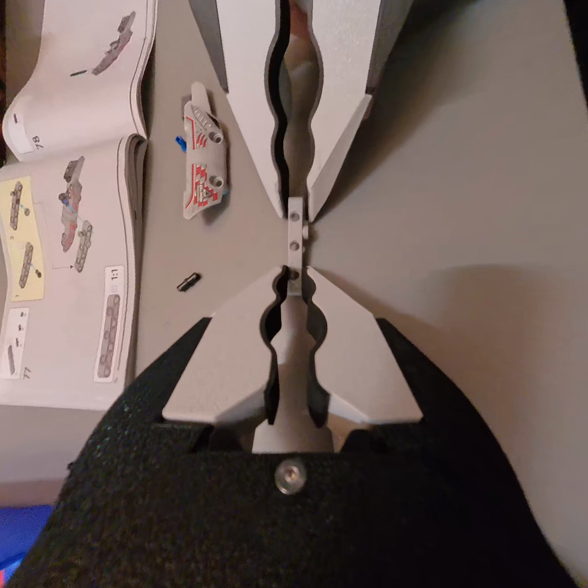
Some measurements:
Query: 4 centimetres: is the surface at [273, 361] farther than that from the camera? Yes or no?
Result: yes
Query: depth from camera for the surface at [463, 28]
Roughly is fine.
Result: around 15 centimetres
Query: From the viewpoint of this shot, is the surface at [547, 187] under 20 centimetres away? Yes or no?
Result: yes
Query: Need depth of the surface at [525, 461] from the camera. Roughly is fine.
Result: around 12 centimetres
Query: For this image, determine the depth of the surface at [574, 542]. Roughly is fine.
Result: around 11 centimetres
